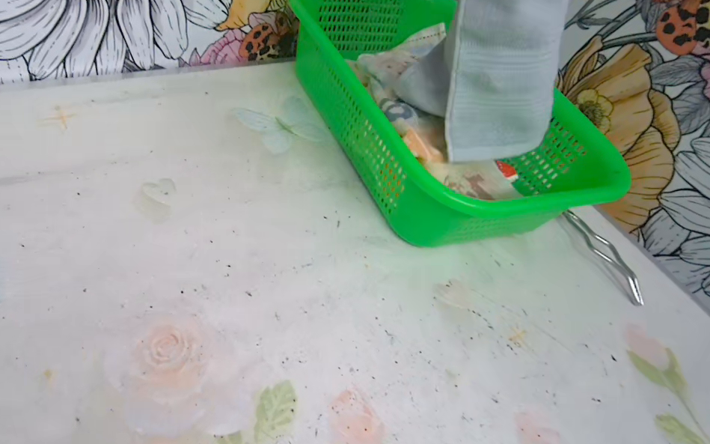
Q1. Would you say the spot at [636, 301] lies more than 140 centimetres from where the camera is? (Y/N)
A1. N.

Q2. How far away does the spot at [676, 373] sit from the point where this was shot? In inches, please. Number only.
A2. 22.8

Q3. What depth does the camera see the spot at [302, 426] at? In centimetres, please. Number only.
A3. 37.5

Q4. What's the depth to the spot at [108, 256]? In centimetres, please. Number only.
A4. 38.9

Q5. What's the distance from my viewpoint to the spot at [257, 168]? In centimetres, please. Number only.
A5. 53.1

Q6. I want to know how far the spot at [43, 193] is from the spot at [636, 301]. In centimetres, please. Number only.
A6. 60.9

